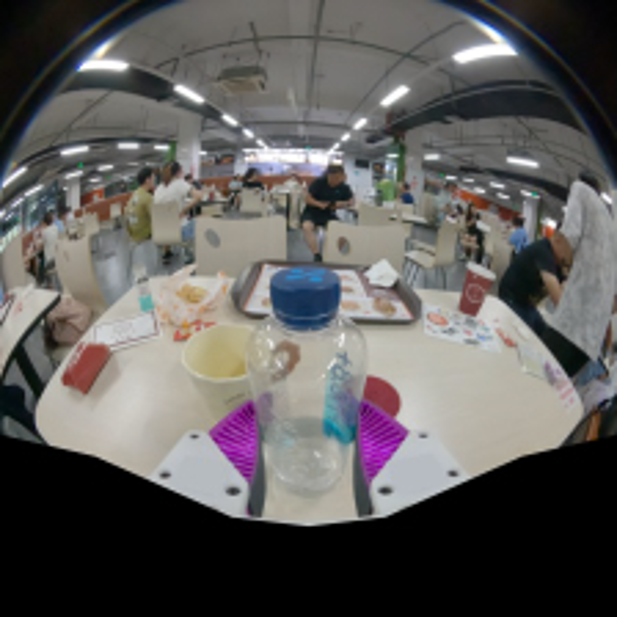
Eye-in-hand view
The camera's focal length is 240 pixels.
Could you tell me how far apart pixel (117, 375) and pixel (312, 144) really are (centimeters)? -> 781 cm
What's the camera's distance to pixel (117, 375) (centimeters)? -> 28 cm
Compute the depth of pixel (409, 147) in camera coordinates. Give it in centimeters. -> 513 cm
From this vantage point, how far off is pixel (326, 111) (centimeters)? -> 456 cm
